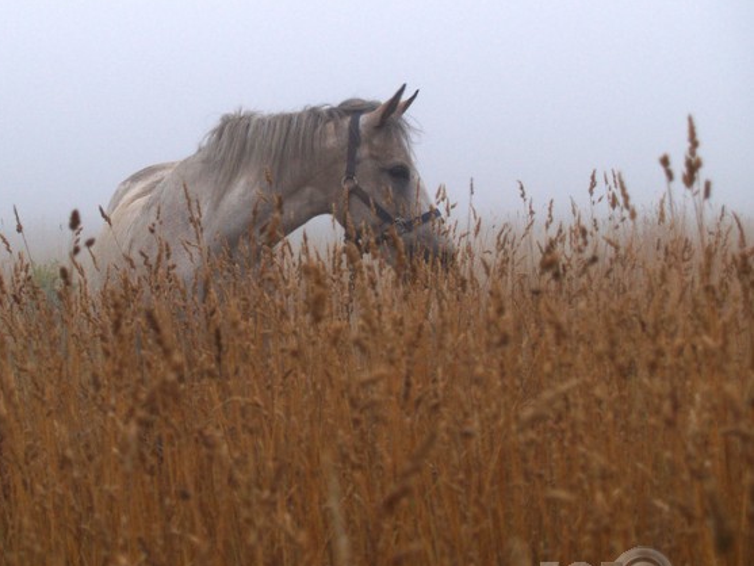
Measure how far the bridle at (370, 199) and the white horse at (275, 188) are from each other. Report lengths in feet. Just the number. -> 1.3
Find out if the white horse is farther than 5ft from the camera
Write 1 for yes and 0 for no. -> 1
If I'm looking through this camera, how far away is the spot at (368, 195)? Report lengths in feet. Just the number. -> 10.8
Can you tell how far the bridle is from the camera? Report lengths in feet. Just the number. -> 10.2
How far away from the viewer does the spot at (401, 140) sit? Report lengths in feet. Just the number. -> 11.2
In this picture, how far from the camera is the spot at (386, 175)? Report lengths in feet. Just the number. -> 11.0
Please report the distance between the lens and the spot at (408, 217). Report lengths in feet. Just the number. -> 10.8
